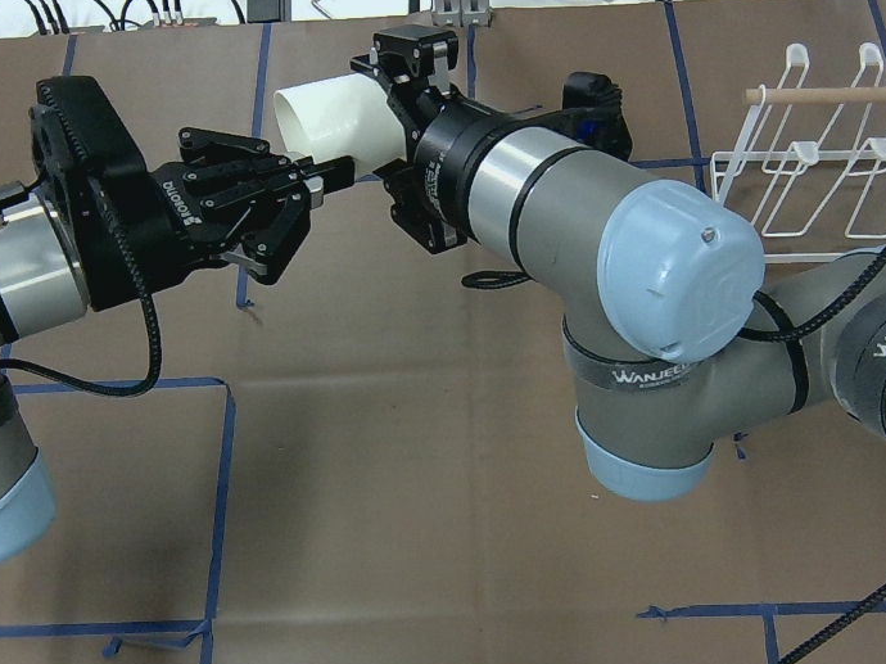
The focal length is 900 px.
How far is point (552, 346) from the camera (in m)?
0.89
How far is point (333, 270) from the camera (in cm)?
94.2
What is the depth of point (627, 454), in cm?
49.6
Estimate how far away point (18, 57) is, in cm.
109.5
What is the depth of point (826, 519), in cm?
80.5
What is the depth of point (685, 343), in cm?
41.5
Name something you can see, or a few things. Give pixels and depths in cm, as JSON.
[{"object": "aluminium frame post", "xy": [460, 0], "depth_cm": 103.6}]
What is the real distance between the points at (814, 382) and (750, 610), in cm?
35.4
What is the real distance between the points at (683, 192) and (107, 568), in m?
0.65
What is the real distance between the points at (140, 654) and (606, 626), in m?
0.41
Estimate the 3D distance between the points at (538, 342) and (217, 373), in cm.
32.2
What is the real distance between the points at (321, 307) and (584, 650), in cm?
42.4
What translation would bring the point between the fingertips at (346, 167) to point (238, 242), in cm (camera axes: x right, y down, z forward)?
-6.1, 5.6, -4.4
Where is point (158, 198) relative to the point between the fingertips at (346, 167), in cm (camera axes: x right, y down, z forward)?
-9.6, 3.8, -8.4
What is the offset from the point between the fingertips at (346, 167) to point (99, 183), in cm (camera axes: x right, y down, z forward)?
-10.4, 4.3, -14.8
